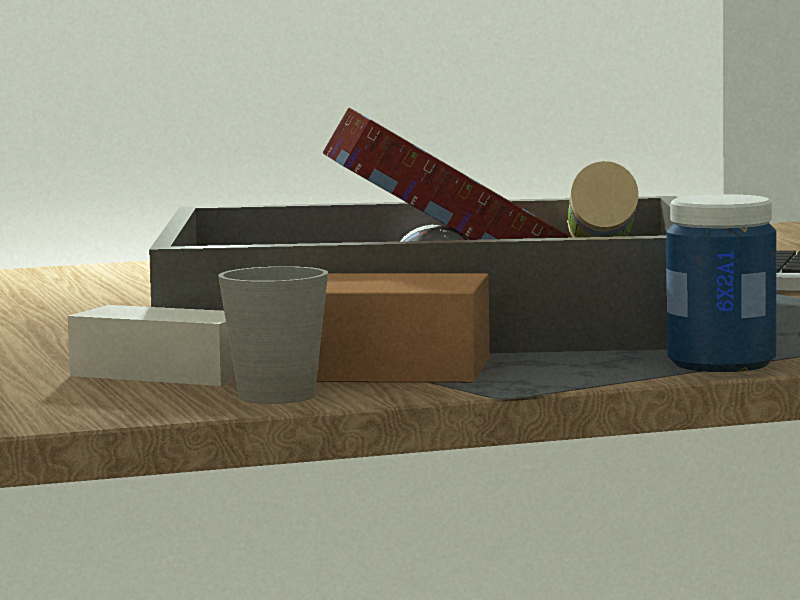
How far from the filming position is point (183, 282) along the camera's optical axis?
1665 millimetres

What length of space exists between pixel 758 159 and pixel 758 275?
5351mm

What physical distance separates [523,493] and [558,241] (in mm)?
3187

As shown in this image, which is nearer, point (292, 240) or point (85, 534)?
point (292, 240)

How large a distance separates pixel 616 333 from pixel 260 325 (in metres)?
0.285

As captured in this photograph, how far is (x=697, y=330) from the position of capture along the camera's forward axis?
1.580 metres

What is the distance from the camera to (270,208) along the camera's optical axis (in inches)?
75.05

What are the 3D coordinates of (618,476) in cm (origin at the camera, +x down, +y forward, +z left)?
(34.9, 495.1, -43.2)

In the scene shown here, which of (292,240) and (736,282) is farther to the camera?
(292,240)

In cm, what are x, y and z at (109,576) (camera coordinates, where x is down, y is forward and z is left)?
(47.0, 426.2, 49.4)

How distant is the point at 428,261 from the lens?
1.664 meters

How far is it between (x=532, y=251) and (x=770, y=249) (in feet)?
0.549

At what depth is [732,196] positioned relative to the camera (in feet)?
5.290

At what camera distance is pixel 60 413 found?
1.498 m

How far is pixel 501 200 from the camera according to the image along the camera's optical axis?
180.5 centimetres

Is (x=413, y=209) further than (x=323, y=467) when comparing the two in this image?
No

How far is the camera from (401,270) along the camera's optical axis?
65.54 inches

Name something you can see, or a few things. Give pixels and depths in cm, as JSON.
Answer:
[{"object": "cup", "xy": [274, 330], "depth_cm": 150.1}, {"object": "box", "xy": [405, 327], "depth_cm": 156.6}]
